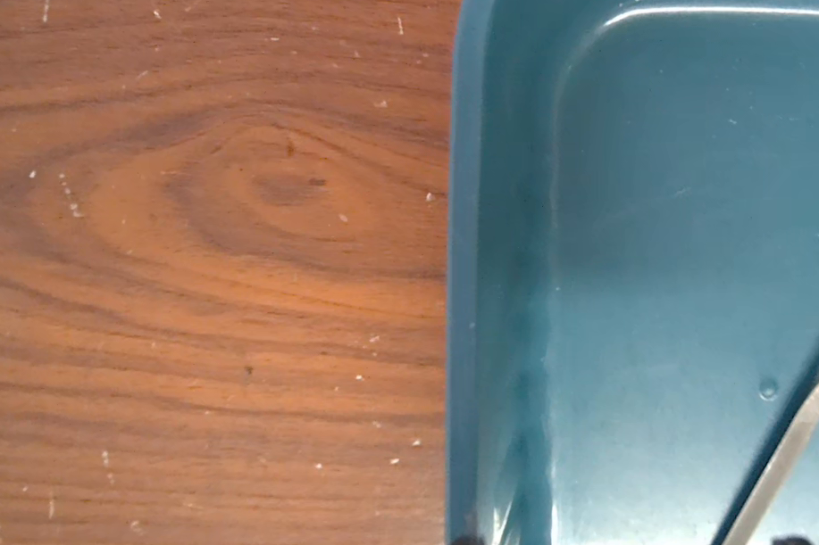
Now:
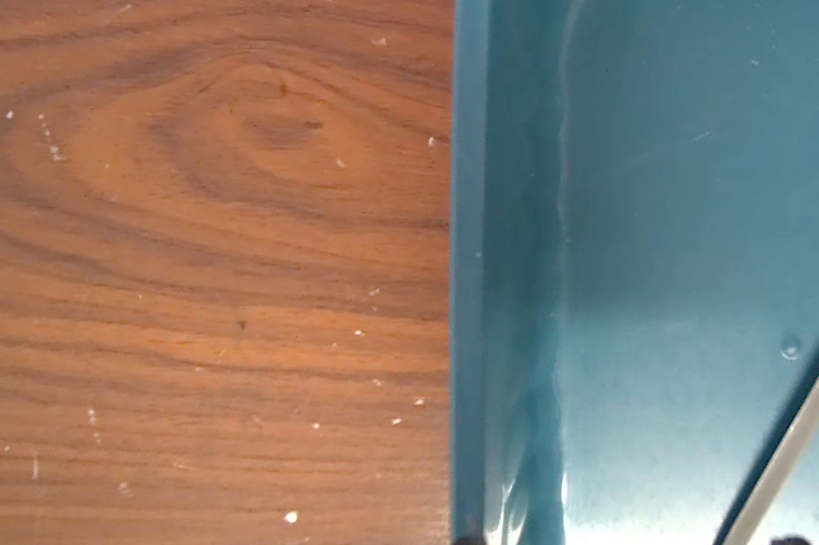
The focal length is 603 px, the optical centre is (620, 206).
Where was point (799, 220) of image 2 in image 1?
[775, 269]
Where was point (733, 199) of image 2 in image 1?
[713, 250]
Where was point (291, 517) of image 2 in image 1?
out of view
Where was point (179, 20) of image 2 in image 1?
[192, 84]
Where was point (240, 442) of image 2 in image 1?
[246, 483]
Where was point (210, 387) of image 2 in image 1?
[218, 430]
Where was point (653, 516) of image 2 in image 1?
out of view
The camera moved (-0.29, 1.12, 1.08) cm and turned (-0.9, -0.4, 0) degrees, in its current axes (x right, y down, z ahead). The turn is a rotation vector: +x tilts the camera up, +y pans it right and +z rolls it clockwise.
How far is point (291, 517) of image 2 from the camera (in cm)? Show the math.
Match in image 1: out of view, so can't triangulate
Depth by eye ≈ 16.2 cm
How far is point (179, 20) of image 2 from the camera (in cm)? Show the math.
Match in image 1: (192, 84)
Lens distortion: small, but non-square pixels can throw off triangulation
Depth by eye ≈ 15.7 cm
